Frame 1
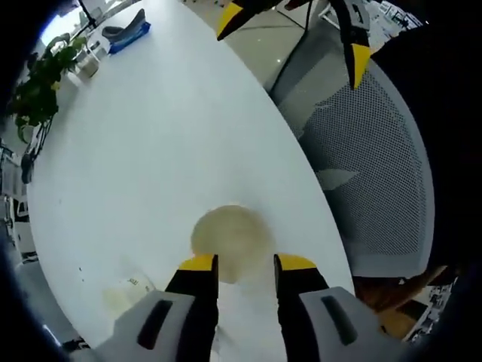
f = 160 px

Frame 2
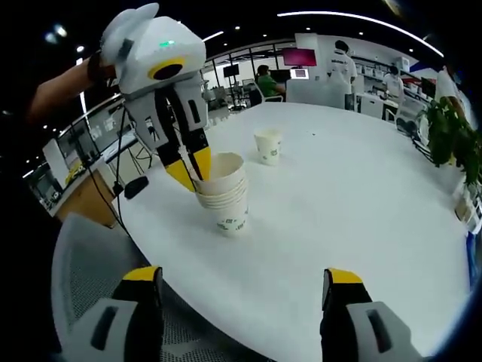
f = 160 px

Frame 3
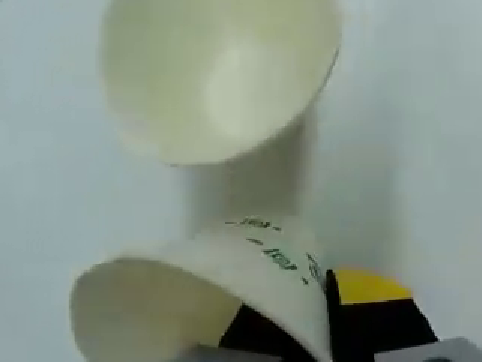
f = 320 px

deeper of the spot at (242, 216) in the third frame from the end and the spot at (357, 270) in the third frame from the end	the spot at (357, 270) in the third frame from the end
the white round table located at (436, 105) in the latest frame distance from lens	5.3 inches
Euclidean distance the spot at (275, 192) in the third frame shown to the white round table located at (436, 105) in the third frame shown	3.7 inches
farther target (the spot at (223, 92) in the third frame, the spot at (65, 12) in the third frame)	the spot at (65, 12) in the third frame
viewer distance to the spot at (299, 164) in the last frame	6.1 inches
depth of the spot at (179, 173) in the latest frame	6.7 inches
